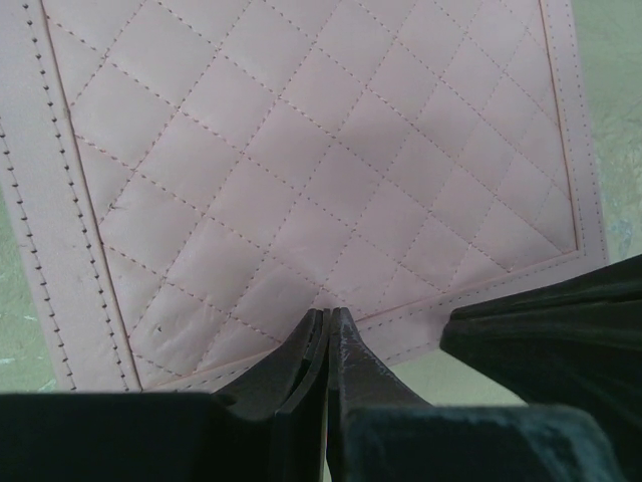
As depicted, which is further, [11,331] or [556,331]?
[11,331]

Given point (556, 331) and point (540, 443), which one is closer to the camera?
point (540, 443)

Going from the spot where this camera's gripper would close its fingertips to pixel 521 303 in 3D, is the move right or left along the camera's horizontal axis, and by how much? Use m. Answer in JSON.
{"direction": "right", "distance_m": 0.057}

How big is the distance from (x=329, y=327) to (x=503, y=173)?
0.352 feet

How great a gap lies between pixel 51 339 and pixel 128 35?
91 millimetres

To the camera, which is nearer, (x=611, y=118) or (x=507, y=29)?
(x=507, y=29)

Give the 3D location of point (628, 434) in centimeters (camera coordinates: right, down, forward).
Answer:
(8.2, 5.1, 10.7)

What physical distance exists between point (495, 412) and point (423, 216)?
137 mm

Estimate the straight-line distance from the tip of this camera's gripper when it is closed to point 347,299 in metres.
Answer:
0.010

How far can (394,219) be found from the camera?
16.0 centimetres

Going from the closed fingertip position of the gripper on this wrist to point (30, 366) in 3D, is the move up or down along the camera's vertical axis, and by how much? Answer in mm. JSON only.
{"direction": "down", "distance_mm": 34}

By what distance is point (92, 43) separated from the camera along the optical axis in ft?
0.423

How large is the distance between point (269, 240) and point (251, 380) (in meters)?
0.066

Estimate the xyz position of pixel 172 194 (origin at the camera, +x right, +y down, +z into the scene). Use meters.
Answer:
(-0.045, -0.014, 0.135)

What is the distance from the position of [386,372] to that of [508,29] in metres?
0.161

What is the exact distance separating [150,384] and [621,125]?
40.2cm

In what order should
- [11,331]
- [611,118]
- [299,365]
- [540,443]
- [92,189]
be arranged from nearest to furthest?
1. [540,443]
2. [299,365]
3. [92,189]
4. [11,331]
5. [611,118]

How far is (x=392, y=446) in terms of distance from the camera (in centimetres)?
3.0

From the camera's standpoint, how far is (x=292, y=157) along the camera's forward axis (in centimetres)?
14.7

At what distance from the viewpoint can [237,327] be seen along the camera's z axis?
0.141 meters

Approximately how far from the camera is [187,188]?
13.7 cm

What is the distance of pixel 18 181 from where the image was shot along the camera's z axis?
0.406ft

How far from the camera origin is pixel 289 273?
0.147 metres

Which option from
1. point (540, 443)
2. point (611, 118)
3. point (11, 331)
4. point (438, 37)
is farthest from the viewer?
point (611, 118)

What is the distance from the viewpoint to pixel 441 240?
167 millimetres

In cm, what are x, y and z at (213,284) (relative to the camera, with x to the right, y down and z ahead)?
(-3.4, 1.4, 13.9)

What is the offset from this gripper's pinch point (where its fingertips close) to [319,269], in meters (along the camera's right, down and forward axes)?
(-0.004, -0.016, 0.003)
